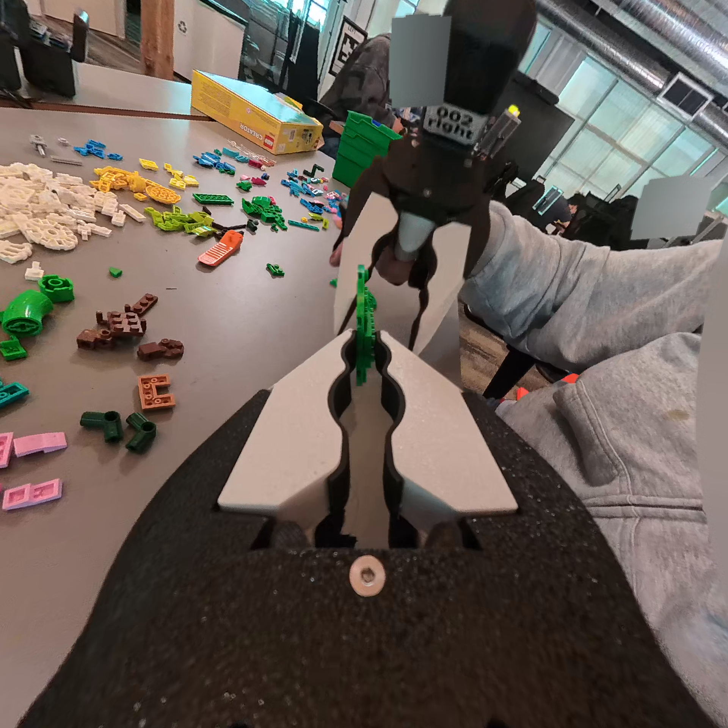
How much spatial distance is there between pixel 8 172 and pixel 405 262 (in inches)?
13.32

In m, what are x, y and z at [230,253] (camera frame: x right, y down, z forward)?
(-0.141, -0.117, 0.322)

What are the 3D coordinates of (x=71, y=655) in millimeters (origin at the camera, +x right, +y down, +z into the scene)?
(-43, 43, 45)

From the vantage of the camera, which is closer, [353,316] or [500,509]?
[500,509]

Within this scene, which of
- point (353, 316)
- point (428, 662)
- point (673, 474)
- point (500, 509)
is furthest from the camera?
point (353, 316)

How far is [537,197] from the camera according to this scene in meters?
4.100

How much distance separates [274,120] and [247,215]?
35.4cm

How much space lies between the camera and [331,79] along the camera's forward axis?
2.588m

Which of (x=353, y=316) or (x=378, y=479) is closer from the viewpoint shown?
(x=378, y=479)

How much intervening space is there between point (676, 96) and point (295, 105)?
6652 millimetres

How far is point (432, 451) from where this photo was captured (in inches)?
2.98

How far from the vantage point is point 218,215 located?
37.0cm

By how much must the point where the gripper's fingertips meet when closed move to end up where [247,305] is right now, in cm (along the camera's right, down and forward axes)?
(-10.8, -3.9, 12.9)

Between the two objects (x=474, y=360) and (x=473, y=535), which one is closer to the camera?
(x=473, y=535)

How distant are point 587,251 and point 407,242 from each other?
278 mm

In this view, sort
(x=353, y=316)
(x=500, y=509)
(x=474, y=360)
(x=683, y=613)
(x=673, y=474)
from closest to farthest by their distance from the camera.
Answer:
1. (x=500, y=509)
2. (x=683, y=613)
3. (x=673, y=474)
4. (x=353, y=316)
5. (x=474, y=360)

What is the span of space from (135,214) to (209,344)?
17.5 centimetres

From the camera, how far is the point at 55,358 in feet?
0.578

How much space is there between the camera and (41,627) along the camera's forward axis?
0.363ft

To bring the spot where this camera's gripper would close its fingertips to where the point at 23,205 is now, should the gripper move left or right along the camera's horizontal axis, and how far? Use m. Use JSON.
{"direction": "left", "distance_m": 0.258}

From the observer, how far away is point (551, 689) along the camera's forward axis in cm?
3.9

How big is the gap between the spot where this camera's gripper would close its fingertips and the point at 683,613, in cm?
24.1

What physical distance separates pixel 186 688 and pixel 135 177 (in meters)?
0.424

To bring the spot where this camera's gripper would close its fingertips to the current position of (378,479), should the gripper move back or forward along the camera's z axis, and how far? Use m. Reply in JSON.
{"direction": "forward", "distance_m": 0.062}

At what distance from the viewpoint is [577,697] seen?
3.8 centimetres

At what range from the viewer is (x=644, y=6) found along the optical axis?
349.0cm

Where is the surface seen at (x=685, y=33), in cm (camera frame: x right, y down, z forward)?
(367.3, -378.2, 349.1)
